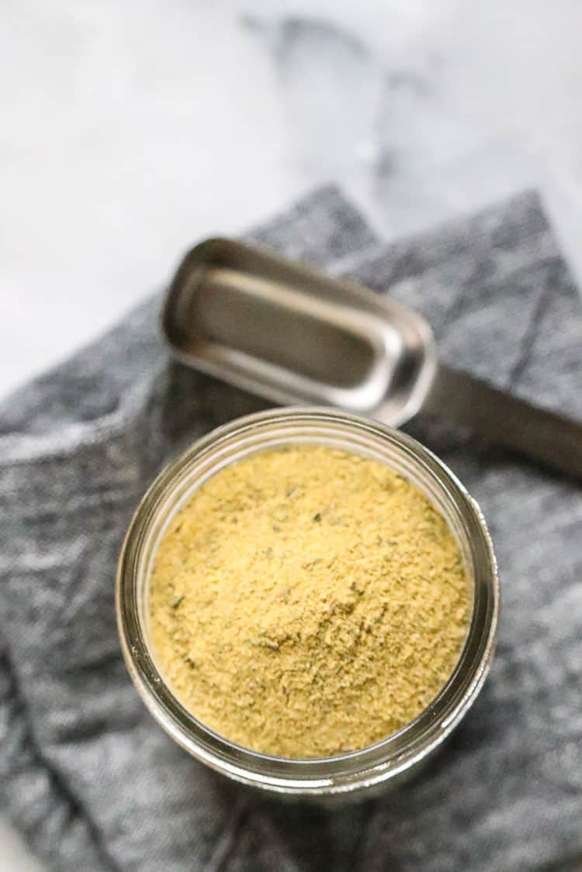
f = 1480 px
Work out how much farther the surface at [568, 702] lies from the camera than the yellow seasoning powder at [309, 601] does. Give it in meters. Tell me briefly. Looks like 0.05 meters.
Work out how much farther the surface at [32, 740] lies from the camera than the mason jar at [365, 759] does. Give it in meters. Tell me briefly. Looks like 0.05 meters.
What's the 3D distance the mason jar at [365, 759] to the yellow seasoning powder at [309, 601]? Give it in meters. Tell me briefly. 0.03 meters
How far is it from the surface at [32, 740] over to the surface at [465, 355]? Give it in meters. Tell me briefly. Straight line: 0.13 meters.
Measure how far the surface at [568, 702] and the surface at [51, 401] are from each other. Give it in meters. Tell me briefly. ~0.13 meters
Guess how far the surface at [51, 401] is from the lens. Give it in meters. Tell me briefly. The depth is 0.33 meters.
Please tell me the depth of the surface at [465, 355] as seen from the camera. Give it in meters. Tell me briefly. Approximately 0.33 meters.
